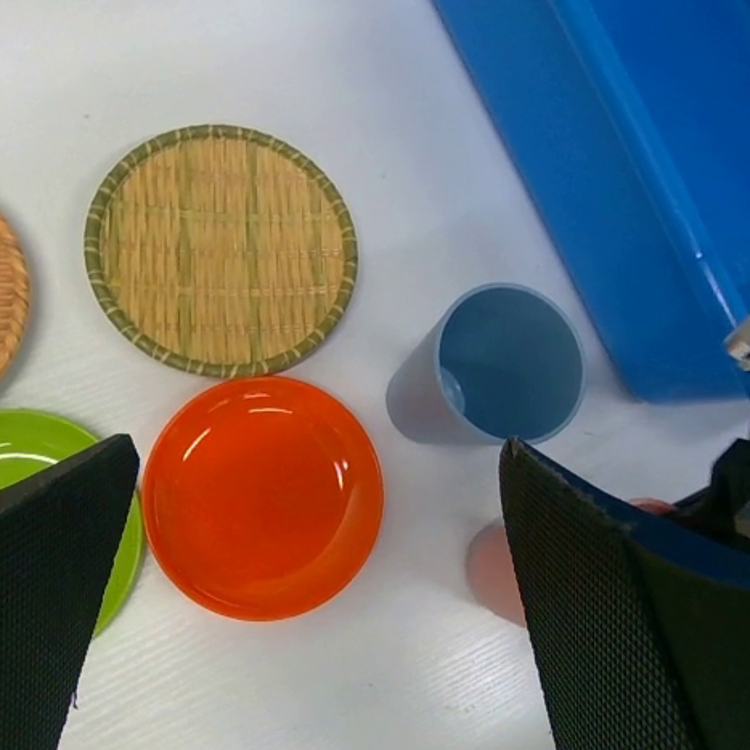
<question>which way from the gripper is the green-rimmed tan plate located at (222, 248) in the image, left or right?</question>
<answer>left</answer>
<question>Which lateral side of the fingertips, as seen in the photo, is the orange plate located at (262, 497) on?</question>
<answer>left</answer>
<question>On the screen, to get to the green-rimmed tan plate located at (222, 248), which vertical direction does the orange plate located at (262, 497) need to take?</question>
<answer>up</answer>
